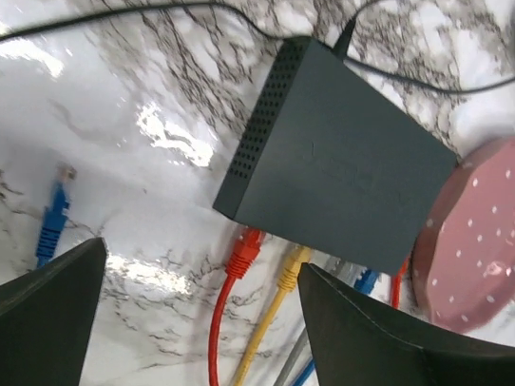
the black perforated switch at pixel x=335, y=172 est. width ... 10 cm
